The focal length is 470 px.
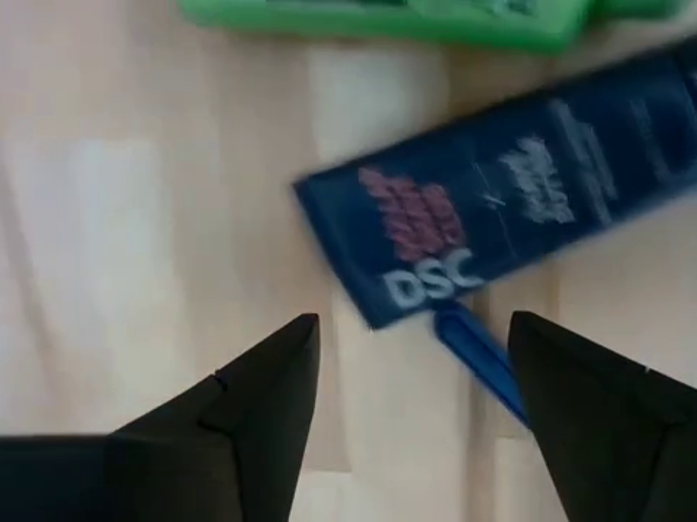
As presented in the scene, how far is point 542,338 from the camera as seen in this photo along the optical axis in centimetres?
8.6

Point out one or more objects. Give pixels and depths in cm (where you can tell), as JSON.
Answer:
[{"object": "green bottle", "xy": [397, 18]}, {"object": "slim blue stick", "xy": [482, 361], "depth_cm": 12.2}, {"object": "dark blue tube", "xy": [555, 160], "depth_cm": 9.0}]

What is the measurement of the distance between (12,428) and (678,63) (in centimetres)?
21.6

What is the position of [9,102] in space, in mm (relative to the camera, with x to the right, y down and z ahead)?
(-91, -43, 132)

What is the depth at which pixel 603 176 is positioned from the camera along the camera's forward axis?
3.43 inches

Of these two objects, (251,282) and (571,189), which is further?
(251,282)

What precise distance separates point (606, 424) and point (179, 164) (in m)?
0.114

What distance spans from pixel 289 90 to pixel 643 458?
10.3cm

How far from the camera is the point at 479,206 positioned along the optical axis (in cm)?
10.0

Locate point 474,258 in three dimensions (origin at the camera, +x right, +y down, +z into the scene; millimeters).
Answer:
(28, 0, 105)

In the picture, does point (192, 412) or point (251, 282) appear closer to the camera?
point (192, 412)

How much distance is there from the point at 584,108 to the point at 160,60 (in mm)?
100

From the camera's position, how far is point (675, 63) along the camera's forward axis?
0.259ft

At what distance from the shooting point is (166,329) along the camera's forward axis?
144 millimetres

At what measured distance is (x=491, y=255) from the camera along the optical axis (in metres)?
0.103

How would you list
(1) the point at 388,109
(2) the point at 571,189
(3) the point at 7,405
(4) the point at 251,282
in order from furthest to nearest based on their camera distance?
(3) the point at 7,405
(4) the point at 251,282
(1) the point at 388,109
(2) the point at 571,189

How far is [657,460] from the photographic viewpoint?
5.7cm

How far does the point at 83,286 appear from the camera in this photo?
145 mm
